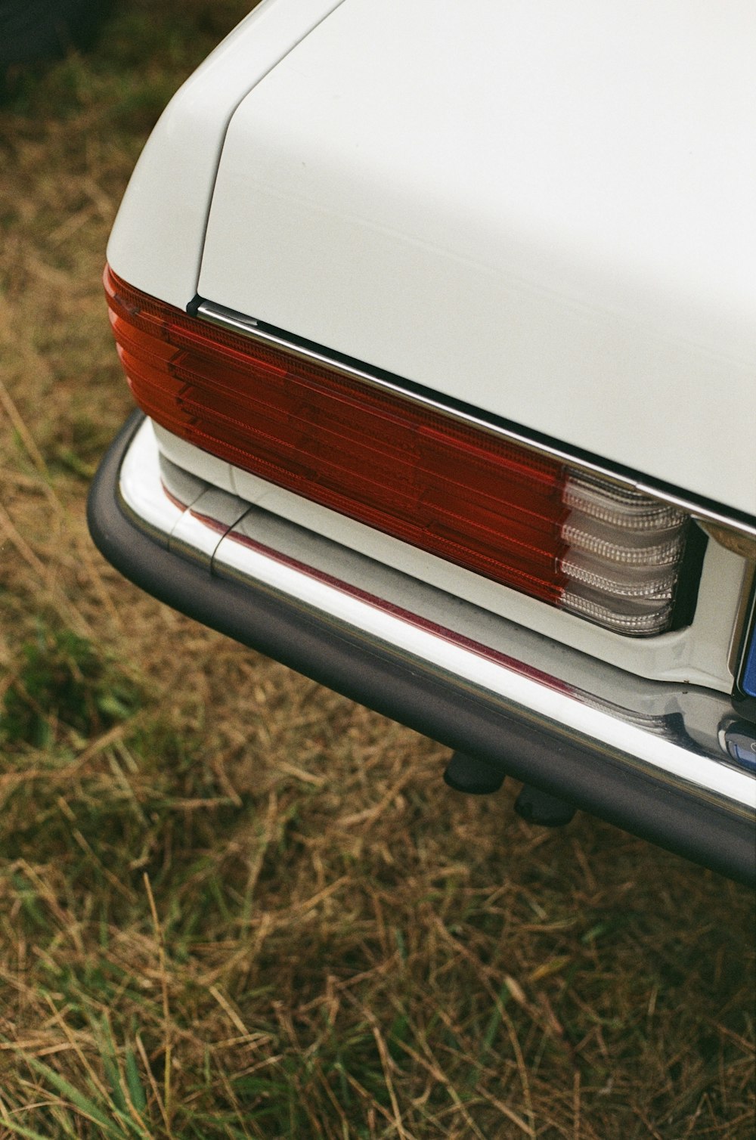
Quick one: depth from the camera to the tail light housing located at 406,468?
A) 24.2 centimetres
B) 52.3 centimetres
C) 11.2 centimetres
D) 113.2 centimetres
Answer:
D) 113.2 centimetres
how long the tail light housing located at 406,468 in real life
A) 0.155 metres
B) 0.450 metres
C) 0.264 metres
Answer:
B) 0.450 metres
